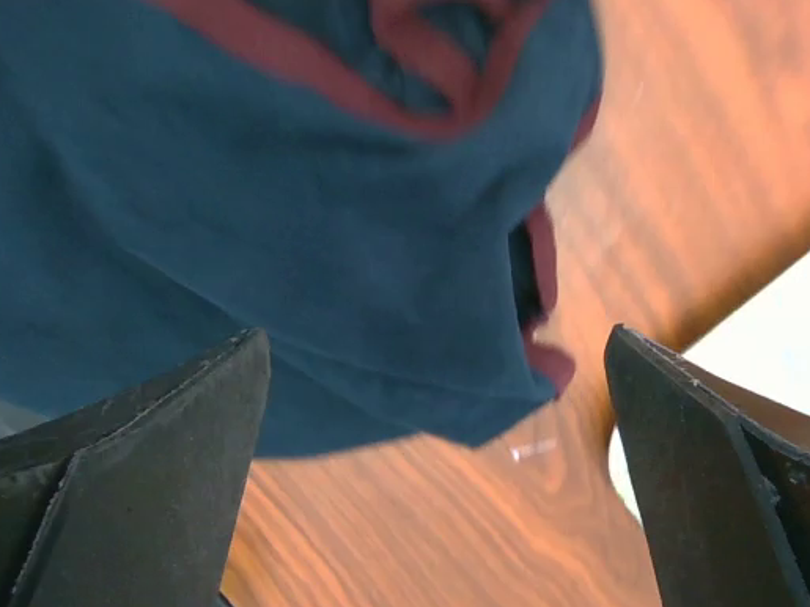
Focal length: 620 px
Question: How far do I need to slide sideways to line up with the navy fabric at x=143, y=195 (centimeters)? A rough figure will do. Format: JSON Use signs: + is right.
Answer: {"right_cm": -9}

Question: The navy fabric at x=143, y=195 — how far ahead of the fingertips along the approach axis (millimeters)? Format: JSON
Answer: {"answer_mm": 62}

